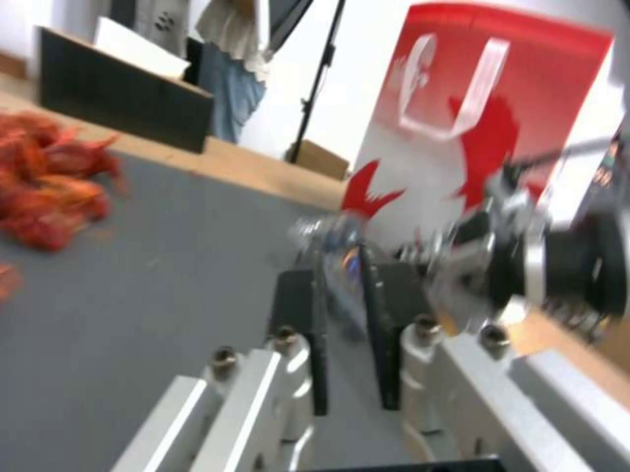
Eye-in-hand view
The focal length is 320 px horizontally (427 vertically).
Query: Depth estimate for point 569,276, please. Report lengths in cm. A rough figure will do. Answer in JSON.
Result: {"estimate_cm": 24}
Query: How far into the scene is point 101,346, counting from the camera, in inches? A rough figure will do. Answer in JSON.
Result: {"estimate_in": 7}
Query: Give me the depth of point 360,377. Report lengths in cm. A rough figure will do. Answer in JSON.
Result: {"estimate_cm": 26}
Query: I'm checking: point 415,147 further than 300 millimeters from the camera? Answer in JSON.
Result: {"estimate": true}
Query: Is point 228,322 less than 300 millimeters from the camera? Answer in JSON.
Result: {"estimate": true}
